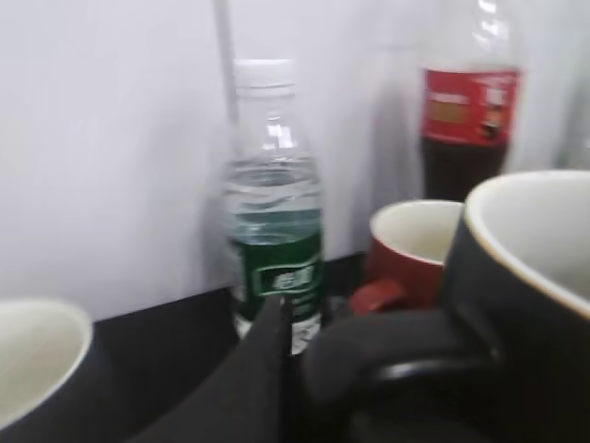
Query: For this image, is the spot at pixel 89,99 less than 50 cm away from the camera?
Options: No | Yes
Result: Yes
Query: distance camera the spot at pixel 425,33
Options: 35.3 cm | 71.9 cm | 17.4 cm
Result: 35.3 cm
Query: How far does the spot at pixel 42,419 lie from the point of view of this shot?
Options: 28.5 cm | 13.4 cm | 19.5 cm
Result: 13.4 cm
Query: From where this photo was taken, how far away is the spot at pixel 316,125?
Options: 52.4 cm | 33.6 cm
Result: 33.6 cm
